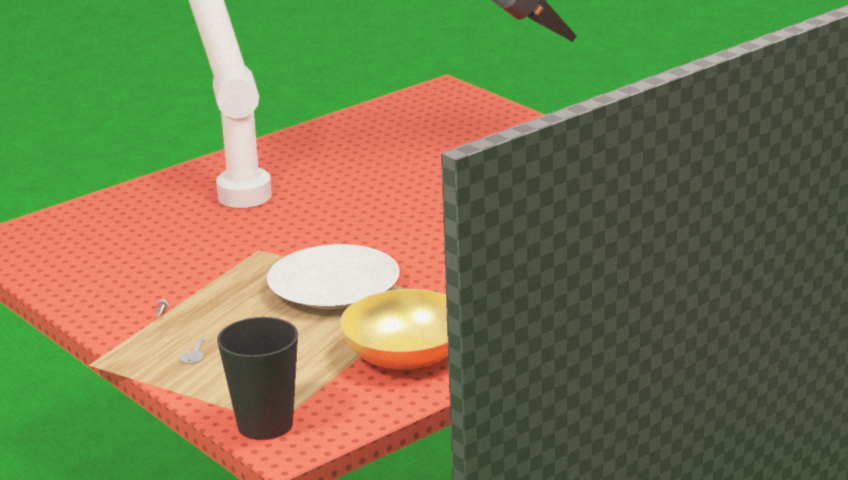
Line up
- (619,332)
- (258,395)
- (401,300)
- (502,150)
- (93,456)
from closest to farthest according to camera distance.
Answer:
(502,150) → (619,332) → (258,395) → (401,300) → (93,456)

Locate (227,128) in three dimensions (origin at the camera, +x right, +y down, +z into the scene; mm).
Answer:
(-269, -153, 2552)

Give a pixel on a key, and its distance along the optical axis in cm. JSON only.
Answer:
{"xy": [193, 354], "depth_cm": 222.1}

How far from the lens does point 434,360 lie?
7.038ft

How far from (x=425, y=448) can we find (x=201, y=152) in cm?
139.8

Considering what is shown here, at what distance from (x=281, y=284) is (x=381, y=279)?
12.6 cm

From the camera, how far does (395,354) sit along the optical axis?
2.12 m

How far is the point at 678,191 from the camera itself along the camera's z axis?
1711mm

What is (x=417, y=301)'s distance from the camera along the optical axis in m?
2.25

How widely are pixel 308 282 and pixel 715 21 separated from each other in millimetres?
2875

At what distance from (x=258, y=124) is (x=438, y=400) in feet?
8.06

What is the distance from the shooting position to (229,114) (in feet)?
8.29

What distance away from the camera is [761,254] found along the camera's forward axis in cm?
182.5

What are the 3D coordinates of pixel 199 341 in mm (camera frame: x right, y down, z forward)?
(-271, 122, 2250)

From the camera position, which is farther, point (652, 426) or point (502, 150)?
point (652, 426)

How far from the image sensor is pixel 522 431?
1682mm

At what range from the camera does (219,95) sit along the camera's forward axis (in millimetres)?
2511

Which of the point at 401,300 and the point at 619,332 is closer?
the point at 619,332

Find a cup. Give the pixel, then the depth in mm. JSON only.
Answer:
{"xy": [260, 374], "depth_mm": 2002}
